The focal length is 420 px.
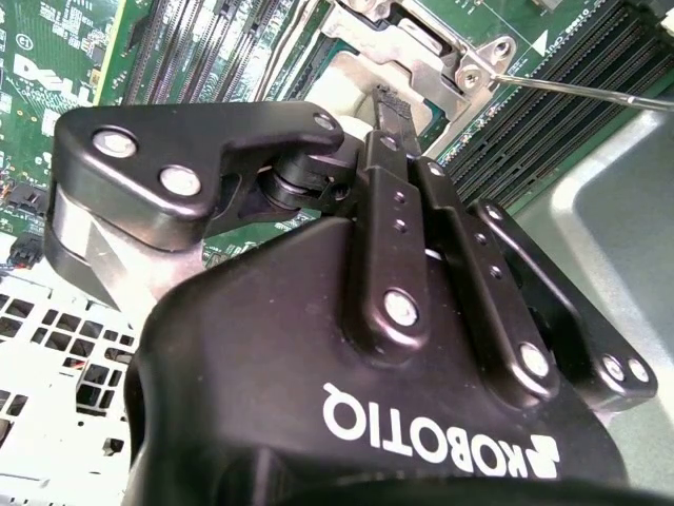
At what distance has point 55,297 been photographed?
0.254 metres

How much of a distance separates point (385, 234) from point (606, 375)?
0.050 m

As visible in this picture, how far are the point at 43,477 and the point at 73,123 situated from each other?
21.8 centimetres

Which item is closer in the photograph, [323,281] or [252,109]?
[323,281]

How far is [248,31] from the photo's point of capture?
0.136 m

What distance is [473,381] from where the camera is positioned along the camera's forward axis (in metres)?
0.067

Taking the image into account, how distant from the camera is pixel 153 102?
152 mm

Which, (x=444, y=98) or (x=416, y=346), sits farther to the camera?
(x=444, y=98)

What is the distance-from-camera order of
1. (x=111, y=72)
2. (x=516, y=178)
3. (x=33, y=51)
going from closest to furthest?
(x=111, y=72), (x=33, y=51), (x=516, y=178)

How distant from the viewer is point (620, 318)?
140 millimetres

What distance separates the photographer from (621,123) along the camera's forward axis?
6.40 inches

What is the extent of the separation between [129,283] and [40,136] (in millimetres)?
136

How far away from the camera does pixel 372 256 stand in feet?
0.229

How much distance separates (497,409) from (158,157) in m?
0.069

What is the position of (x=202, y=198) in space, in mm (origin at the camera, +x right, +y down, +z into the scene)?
(-22, -9, 69)

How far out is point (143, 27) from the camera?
0.129 meters

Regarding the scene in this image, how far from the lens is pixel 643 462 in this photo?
118 millimetres

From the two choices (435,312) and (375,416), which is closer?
(375,416)

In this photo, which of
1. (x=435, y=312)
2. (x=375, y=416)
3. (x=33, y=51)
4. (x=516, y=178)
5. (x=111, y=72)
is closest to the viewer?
(x=375, y=416)

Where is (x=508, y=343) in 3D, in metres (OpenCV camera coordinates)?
(0.028, 0.015, 0.067)

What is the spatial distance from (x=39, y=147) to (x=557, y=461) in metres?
0.200

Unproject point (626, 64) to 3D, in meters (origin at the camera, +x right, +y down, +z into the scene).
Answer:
(0.101, -0.065, 0.145)
